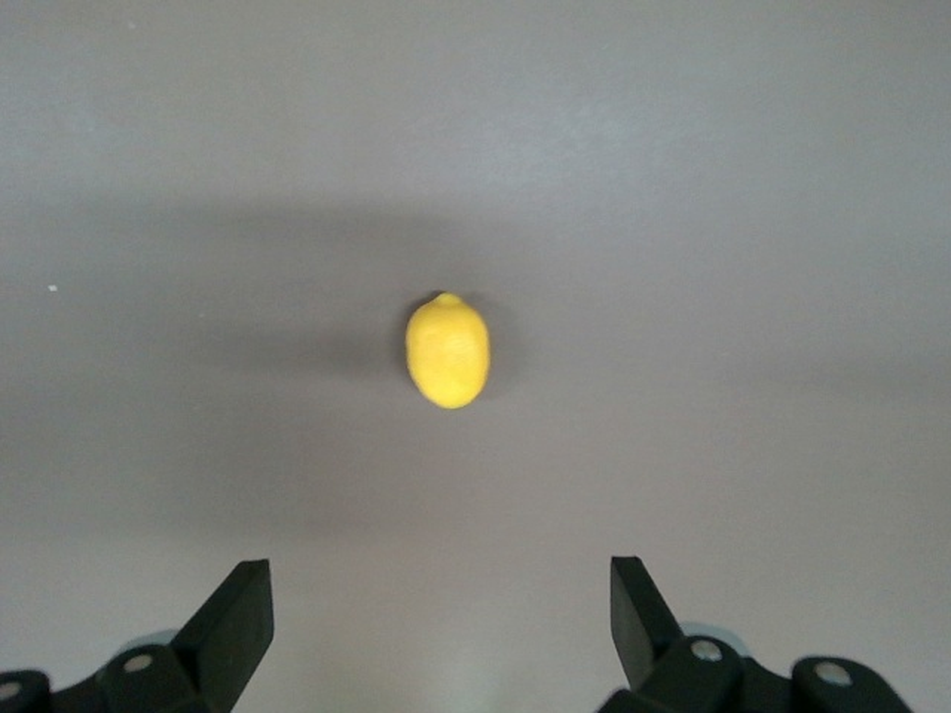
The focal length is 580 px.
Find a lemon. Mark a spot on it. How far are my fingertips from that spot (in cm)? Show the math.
Where the fingertips would meet: at (441, 568), depth ≈ 16.4 cm
Lemon: at (448, 334), depth ≈ 42.7 cm
Ahead = object depth − fingertip depth = 42.7 − 16.4 = 26.3 cm
Right of the fingertips ≈ -1.2 cm
Down from the fingertips ≈ -7.7 cm
Straight-line distance = √(ahead² + right² + down²) = √(26.3² + (-1.2)² + (-7.7)²) = 27.4 cm
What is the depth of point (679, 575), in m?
0.556
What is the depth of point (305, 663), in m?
0.574
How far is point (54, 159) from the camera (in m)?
0.431
